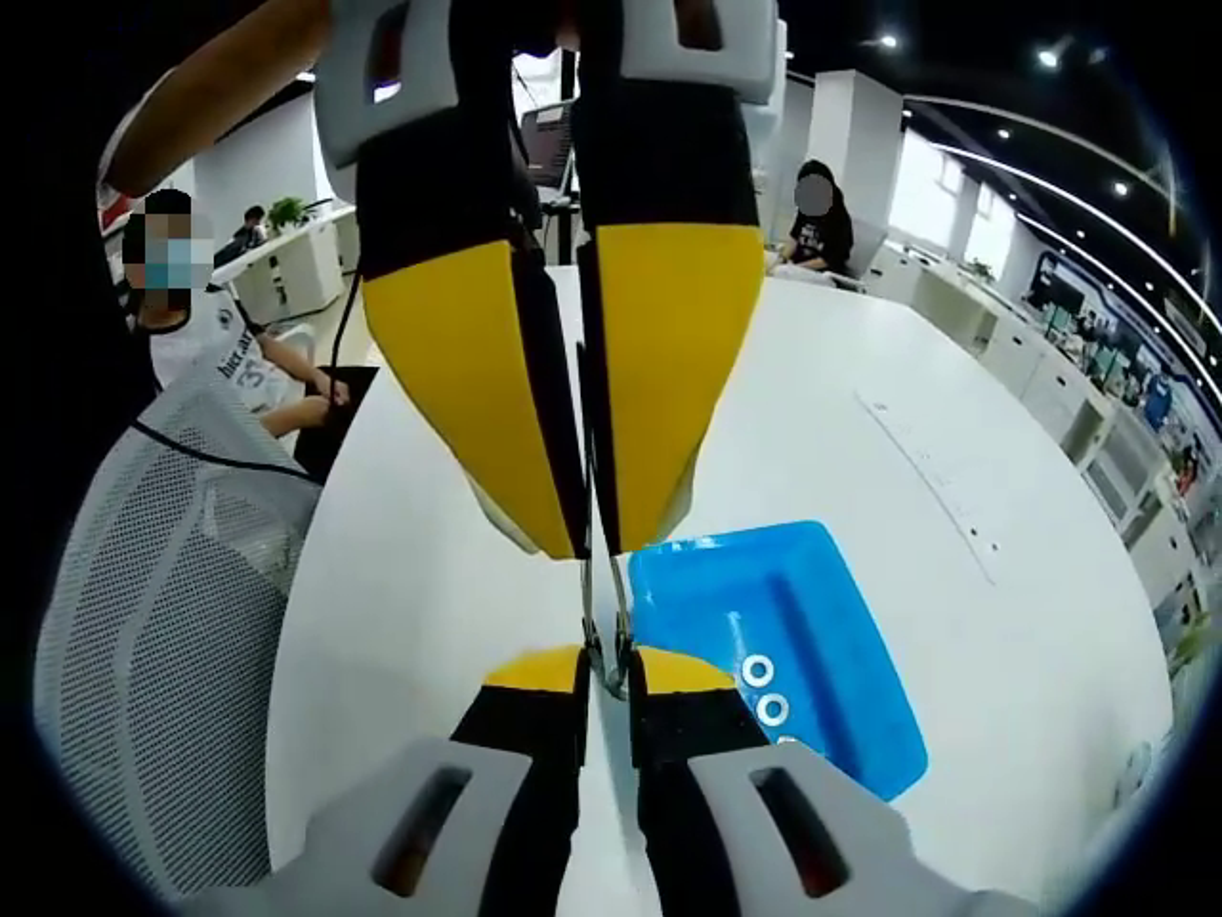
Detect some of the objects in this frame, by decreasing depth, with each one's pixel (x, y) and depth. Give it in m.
1. white office desk: [344, 218]; 2.675 m
2. white office desk: [308, 255]; 2.157 m
3. gray mesh chair: [867, 237]; 1.640 m
4. computer monitor: [547, 138]; 0.672 m
5. blue plastic tray: [779, 608]; 0.230 m

